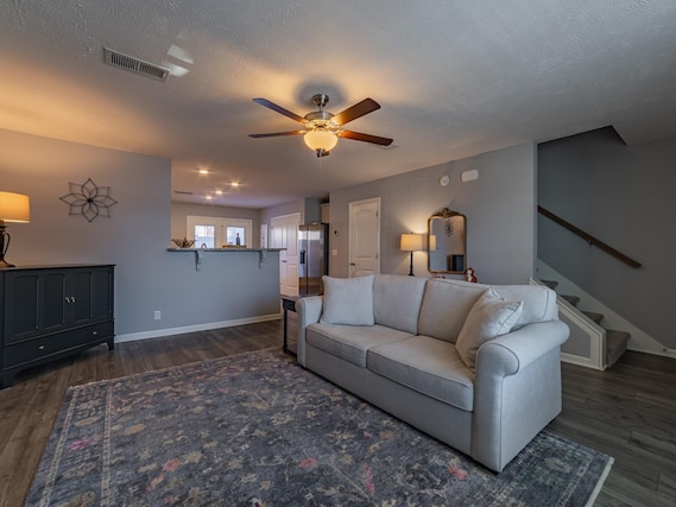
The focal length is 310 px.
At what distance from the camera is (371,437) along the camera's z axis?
1904 mm

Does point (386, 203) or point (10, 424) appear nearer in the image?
point (10, 424)

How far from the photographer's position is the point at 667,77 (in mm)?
2154

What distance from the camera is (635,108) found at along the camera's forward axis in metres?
2.65

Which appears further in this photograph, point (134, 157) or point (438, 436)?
point (134, 157)

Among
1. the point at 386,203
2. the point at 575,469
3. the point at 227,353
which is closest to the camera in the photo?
the point at 575,469

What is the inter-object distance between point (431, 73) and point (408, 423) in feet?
7.91

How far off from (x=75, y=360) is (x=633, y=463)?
4.70 m

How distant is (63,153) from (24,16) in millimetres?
2424

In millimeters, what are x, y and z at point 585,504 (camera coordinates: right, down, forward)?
(1119, 1133, 1362)

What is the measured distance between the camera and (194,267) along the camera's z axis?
4609 millimetres

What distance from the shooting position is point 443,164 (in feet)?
14.6

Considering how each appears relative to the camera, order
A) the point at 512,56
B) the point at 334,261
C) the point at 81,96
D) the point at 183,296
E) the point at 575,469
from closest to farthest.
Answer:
the point at 575,469 → the point at 512,56 → the point at 81,96 → the point at 183,296 → the point at 334,261

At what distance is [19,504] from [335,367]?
5.96 ft

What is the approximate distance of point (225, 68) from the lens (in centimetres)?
223

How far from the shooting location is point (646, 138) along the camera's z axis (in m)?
3.34

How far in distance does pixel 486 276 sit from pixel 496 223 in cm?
68

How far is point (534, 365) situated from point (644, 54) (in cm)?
210

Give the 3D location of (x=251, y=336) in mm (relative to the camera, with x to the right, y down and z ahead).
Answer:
(-1140, 1107, 4234)

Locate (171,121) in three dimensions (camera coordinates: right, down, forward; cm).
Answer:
(-161, -128, 314)

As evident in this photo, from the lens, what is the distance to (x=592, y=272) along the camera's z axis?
3868mm

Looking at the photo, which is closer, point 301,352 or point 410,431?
point 410,431

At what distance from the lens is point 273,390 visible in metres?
2.58
